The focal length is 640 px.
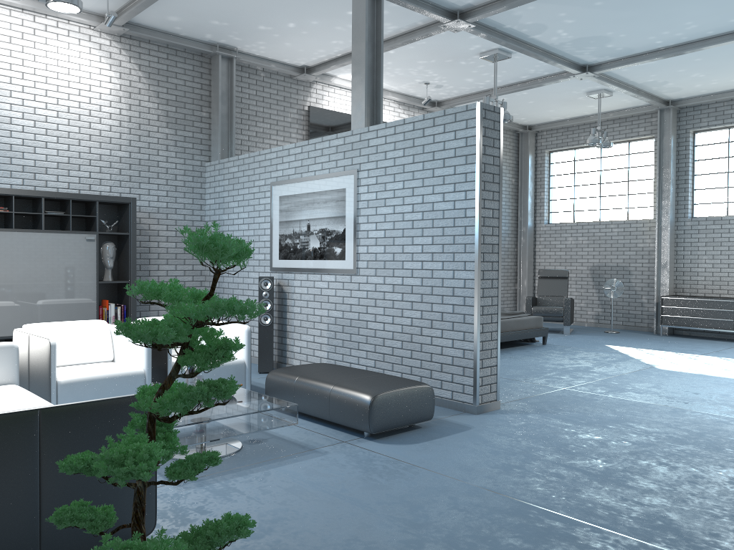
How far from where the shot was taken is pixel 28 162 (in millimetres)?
6953

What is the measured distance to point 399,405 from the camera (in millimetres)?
4456

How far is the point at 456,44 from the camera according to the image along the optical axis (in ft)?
26.6

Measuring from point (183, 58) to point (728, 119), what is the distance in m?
8.55

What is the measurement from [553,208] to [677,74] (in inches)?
160

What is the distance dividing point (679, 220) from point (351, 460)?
9168 mm

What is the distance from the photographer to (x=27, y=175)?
695 centimetres

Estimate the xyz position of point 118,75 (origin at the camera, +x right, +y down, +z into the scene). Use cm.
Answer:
(-297, -238, 759)

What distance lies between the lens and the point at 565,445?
427 centimetres

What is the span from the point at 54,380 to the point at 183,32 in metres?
4.95

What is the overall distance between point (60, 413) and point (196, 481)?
1244 mm

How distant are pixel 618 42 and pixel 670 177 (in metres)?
3.65

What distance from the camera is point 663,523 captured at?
9.83ft

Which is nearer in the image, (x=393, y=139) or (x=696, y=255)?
(x=393, y=139)

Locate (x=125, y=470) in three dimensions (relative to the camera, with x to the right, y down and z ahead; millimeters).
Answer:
(-601, 488, 1583)

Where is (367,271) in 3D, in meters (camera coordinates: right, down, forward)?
(0.00, -0.04, 6.05)

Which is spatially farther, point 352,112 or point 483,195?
point 352,112

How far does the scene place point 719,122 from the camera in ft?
34.4

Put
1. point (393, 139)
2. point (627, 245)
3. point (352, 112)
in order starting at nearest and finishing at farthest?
point (393, 139), point (352, 112), point (627, 245)

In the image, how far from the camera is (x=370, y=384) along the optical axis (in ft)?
14.9

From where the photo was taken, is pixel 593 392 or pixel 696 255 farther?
pixel 696 255

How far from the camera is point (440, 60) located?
8.76m

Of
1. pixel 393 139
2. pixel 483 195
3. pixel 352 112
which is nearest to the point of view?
pixel 483 195
